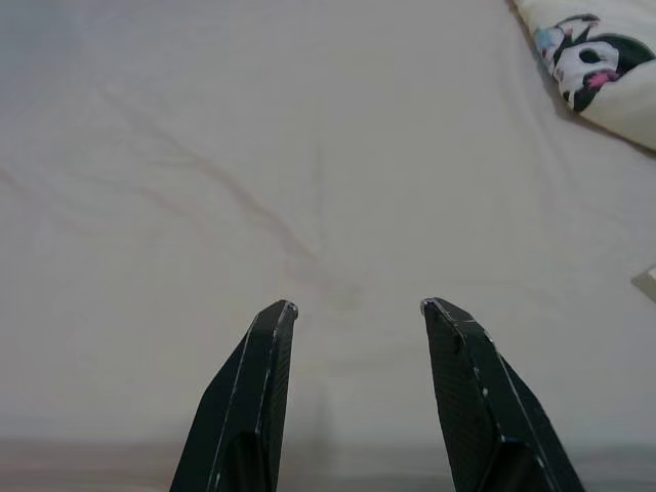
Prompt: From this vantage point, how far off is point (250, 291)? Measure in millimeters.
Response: 370

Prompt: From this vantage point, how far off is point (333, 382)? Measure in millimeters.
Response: 326

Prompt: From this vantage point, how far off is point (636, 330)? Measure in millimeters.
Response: 344

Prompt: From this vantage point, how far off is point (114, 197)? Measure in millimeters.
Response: 432

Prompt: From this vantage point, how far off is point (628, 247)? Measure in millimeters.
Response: 389

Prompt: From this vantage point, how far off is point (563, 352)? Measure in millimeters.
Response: 335

